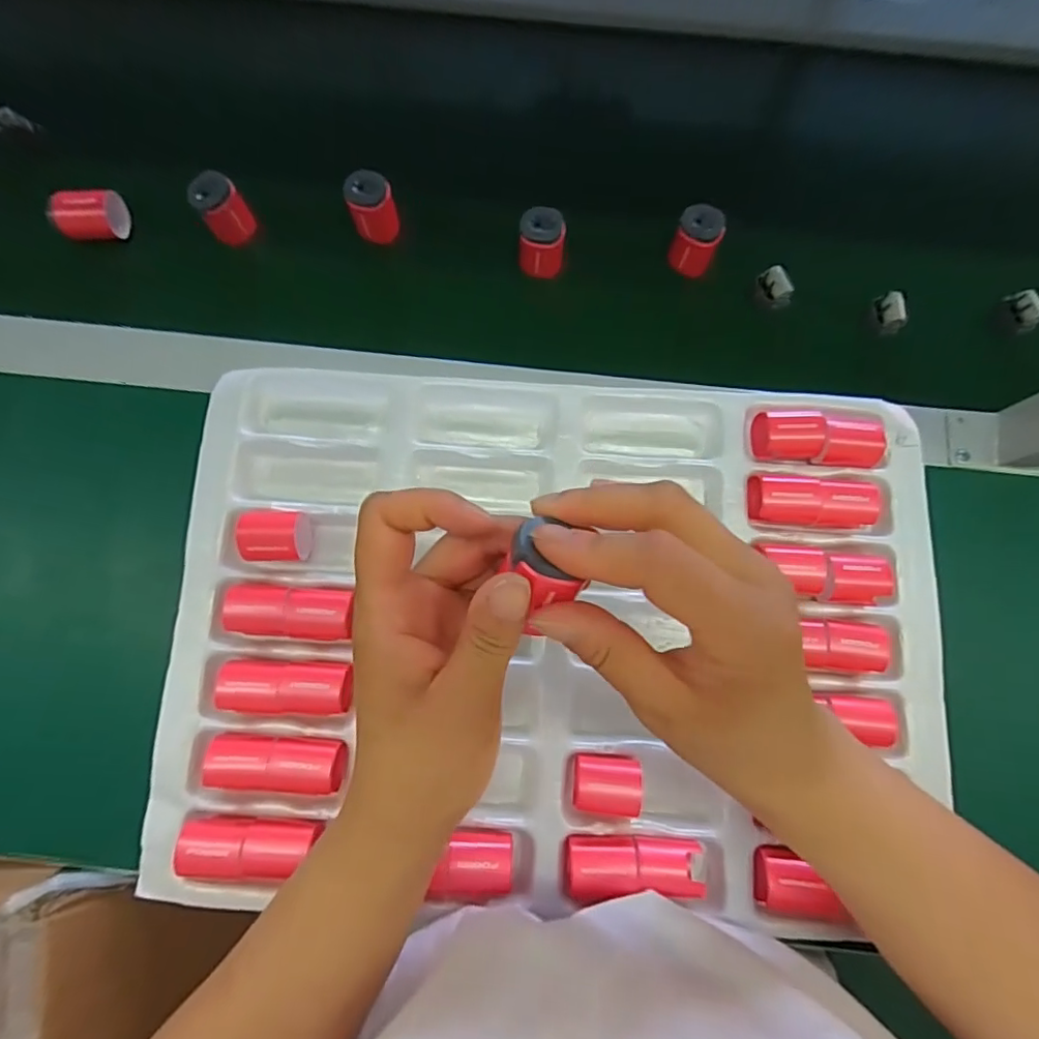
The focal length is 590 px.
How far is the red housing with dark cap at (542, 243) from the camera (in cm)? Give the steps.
Edge pixels: (543, 206), (539, 279)
Real size ~ 5.1 cm
Size in the image = sqrt((543 - 539)**2 + (279 - 206)**2) = 73 px
Distance = focal length * real size / size in the image = 590 * 5.1 / 73 = 41.2 cm
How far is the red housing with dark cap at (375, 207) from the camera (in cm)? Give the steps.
Edge pixels: (360, 169), (383, 245)
Real size ~ 5.6 cm
Size in the image = sqrt((383 - 360)**2 + (245 - 169)**2) = 79 px
Distance = focal length * real size / size in the image = 590 * 5.6 / 79 = 41.8 cm
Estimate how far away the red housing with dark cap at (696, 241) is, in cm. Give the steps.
Edge pixels: (710, 205), (683, 276)
Real size ~ 5.4 cm
Size in the image = sqrt((710 - 683)**2 + (276 - 205)**2) = 76 px
Distance = focal length * real size / size in the image = 590 * 5.4 / 76 = 41.9 cm
